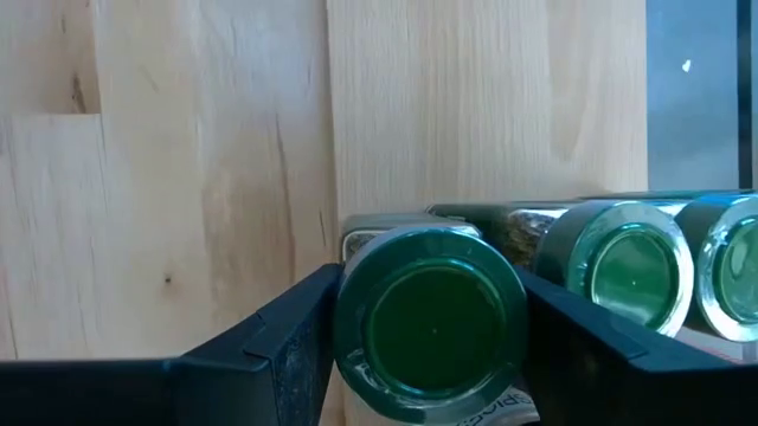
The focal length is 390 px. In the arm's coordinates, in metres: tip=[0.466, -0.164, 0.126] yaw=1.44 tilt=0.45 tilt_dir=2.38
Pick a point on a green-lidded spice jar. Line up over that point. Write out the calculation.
Green-lidded spice jar: pixel (429, 310)
Going straight down, the gripper lands at: (423, 279)
Error right in the image ≈ -0.008 m
Error up in the image ≈ -0.002 m
Image right, in the arm's axes = (cos(yaw), sin(yaw)) = (cos(1.44), sin(1.44)) = (0.130, 0.991)
Image up, in the arm's axes = (-sin(yaw), cos(yaw)) = (-0.991, 0.130)
Move = error right × image right + error up × image up = -0.008 × (0.130, 0.991) + (-0.002) × (-0.991, 0.130) = (0.001, -0.008) m
Goal = tip + move = (0.466, -0.164) + (0.001, -0.008) = (0.467, -0.172) m
Length of the move = √(0.001² + (-0.008)²) = 0.008 m
Lined up before the move (within 0.02 m)? 0.008 < 0.02, so yes
